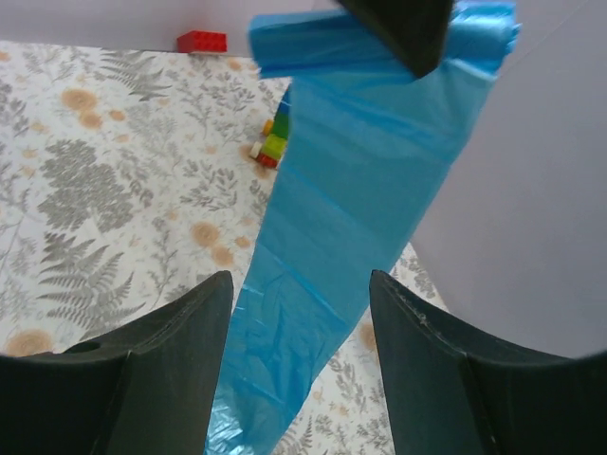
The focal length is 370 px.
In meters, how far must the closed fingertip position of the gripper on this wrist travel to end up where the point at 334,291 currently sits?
0.12

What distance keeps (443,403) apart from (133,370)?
0.194 feet

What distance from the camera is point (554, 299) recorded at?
0.53m

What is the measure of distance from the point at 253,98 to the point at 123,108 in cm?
24.0

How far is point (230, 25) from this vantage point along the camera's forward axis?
754 millimetres

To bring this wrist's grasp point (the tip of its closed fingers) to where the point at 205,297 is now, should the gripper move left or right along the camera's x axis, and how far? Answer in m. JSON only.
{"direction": "left", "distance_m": 0.028}

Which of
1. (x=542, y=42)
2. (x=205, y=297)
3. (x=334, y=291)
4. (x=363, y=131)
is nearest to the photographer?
(x=205, y=297)

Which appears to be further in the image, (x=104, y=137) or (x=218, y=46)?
(x=218, y=46)

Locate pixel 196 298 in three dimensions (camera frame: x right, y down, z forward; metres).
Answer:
(-0.032, 0.020, 0.111)

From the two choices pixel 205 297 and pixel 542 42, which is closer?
pixel 205 297

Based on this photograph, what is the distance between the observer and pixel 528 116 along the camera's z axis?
20.18 inches

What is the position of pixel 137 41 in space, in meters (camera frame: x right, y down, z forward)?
(-0.316, -0.363, 0.702)

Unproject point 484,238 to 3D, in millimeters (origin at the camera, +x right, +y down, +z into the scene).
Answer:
(290, 11, 596)

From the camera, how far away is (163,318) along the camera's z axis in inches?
3.74

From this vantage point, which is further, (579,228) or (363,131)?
(579,228)

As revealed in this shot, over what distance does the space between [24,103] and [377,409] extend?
0.65m

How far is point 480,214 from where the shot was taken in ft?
1.95

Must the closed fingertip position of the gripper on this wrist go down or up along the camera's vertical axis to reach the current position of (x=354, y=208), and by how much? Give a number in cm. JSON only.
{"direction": "up", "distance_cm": 3.3}

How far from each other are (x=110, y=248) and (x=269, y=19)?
1.270 feet

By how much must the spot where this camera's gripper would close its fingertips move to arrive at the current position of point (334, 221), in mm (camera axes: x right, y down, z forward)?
(21, -26, 88)

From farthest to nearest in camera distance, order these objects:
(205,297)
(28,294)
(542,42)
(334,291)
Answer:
1. (542,42)
2. (28,294)
3. (334,291)
4. (205,297)

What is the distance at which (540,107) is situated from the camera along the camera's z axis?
501 mm

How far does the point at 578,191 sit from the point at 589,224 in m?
0.05

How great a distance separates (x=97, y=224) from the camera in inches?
18.62

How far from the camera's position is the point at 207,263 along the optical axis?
20.09 inches

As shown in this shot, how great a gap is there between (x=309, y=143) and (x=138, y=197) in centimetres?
37.3

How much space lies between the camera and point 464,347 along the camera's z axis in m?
0.08
